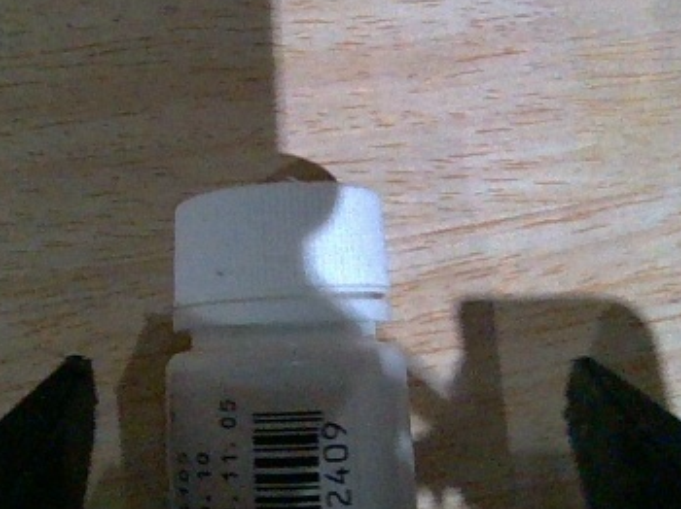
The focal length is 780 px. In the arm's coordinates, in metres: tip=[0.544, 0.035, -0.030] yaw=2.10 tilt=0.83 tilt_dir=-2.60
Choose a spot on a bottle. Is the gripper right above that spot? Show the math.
Bottle: at (286, 498)
Going straight down, the gripper lands at: (327, 386)
Gap right in the image ≈ -0.006 m
Gap up in the image ≈ -0.013 m
Image right, in the arm's axes = (cos(yaw), sin(yaw)) = (cos(2.10), sin(2.10)) = (-0.505, 0.863)
Image up, in the arm's axes = (-sin(yaw), cos(yaw)) = (-0.863, -0.505)
Move = gap right * image right + gap up * image up = -0.006 * (-0.505, 0.863) + (-0.013) * (-0.863, -0.505) = (0.014, 0.001) m
Target = tip + move = (0.544, 0.035) + (0.014, 0.001) = (0.558, 0.036) m
Length of the move = sqrt(0.014^2 + 0.001^2) = 0.014 m
Lined up (within 0.02 m)? 0.014 < 0.02, so yes
